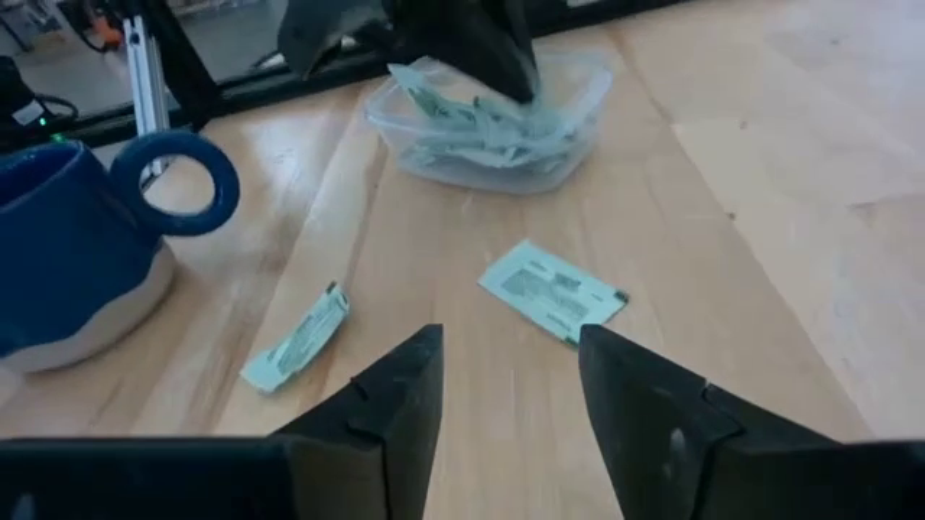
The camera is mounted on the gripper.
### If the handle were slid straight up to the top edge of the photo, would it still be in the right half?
No.

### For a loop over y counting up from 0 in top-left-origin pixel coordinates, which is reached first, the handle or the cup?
The handle.

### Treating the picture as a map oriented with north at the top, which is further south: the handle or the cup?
The cup.

